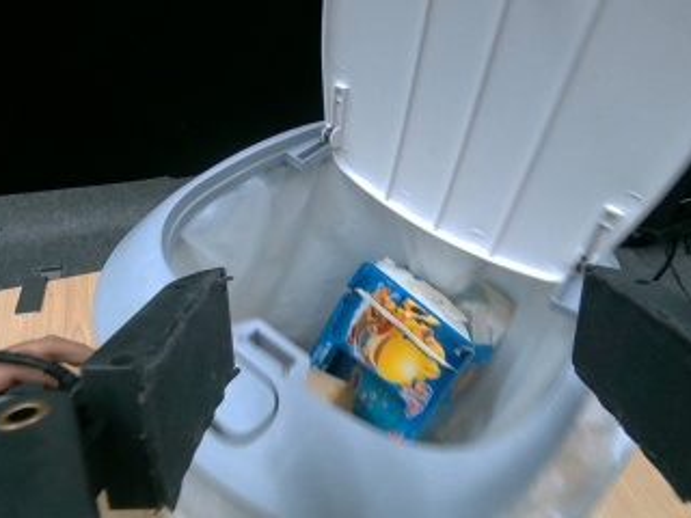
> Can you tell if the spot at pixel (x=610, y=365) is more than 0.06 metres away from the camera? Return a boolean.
true
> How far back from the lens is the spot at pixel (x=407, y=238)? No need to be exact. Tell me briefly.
Roughly 0.29 metres.
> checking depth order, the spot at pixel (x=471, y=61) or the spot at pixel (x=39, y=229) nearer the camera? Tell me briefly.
The spot at pixel (x=471, y=61).
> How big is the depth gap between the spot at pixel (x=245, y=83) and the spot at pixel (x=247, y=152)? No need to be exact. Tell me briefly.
Something like 1.08 metres.
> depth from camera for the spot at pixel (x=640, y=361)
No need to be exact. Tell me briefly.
0.07 metres or so.
